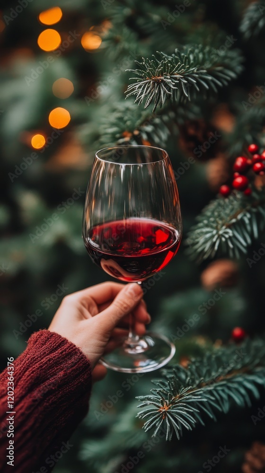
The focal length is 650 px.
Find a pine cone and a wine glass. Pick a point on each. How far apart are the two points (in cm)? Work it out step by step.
Pine cone: pixel (199, 139), depth ~ 72.5 cm
Wine glass: pixel (134, 233), depth ~ 66.6 cm
Difference in the image plane ~ 12.9 cm
Depth difference = 72.5 - 66.6 = 5.9 cm
Total distance = sqrt(difference in the image plane**2 + depth difference**2) = sqrt(12.9**2 + 5.9**2) = 14.2 cm
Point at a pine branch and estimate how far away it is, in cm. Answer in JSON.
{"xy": [183, 74], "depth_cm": 59.5}
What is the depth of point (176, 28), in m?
0.699
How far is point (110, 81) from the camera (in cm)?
75.5
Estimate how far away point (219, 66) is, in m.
0.658
